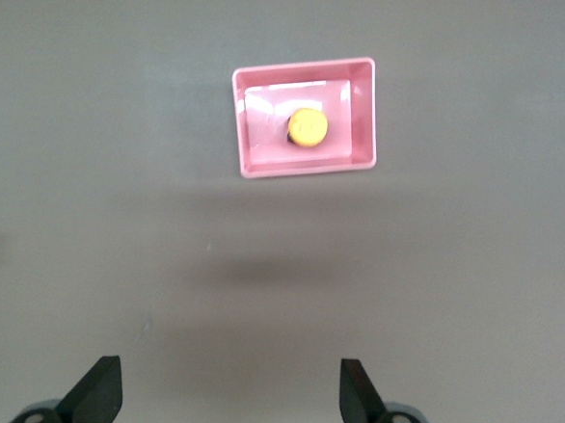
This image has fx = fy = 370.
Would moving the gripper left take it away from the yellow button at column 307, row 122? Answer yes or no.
Yes.
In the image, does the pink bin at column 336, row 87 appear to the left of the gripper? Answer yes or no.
No.
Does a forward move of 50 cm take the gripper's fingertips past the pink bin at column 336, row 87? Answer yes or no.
Yes.
